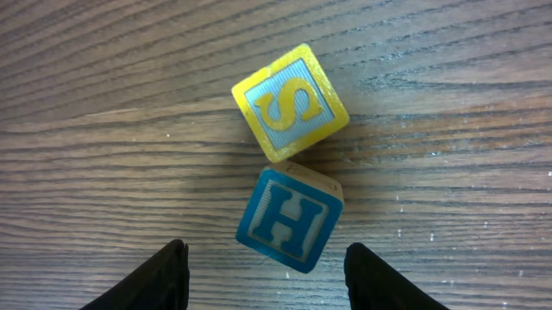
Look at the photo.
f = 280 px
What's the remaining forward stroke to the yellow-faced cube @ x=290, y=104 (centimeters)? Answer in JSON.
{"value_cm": 2.0}
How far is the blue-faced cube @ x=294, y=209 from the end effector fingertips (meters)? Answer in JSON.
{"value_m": 0.017}
